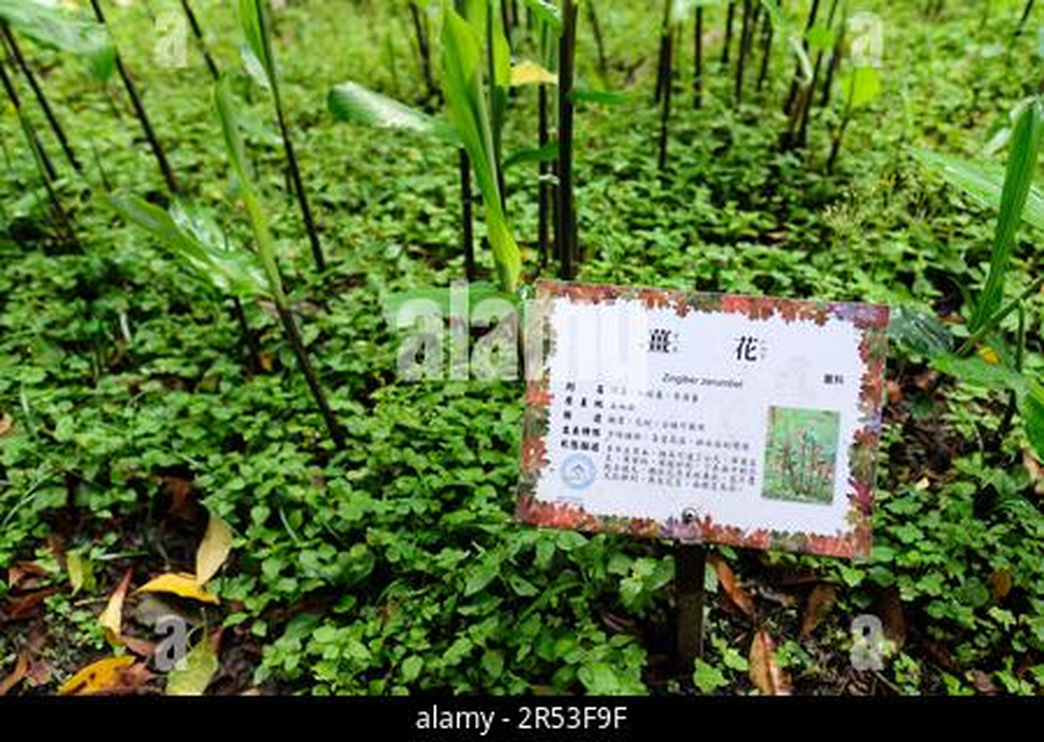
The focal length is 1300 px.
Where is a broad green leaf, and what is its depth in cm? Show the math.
Location: (479, 137)
Edges: (448, 10), (511, 291)
Span in the image = sqrt((511 - 448)^2 + (291 - 10)^2) = 288 px
Real span ≈ 26.4 cm
Distance = focal length * real span / span in the image = 1300 * 26.4 / 288 = 119.2 cm
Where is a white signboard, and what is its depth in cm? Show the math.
Location: (704, 416)
Edges: (527, 402), (875, 434)
Span in the image = sqrt((875 - 527)^2 + (434 - 402)^2) = 349 px
Real span ≈ 29.7 cm
Distance = focal length * real span / span in the image = 1300 * 29.7 / 349 = 110.6 cm
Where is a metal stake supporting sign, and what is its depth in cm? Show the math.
Location: (690, 601)
Edges: (687, 673), (692, 543)
Span in the image = sqrt((692 - 687)^2 + (673 - 543)^2) = 130 px
Real span ≈ 11.8 cm
Distance = focal length * real span / span in the image = 1300 * 11.8 / 130 = 118.0 cm
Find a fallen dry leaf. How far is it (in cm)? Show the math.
Location: (179, 587)
Edges: (140, 587), (216, 597)
Span in the image = sqrt((216 - 140)^2 + (597 - 587)^2) = 77 px
Real span ≈ 8.0 cm
Distance = focal length * real span / span in the image = 1300 * 8.0 / 77 = 135.1 cm
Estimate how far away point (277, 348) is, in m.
1.579
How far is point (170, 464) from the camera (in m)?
1.427
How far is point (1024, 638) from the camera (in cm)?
125.5
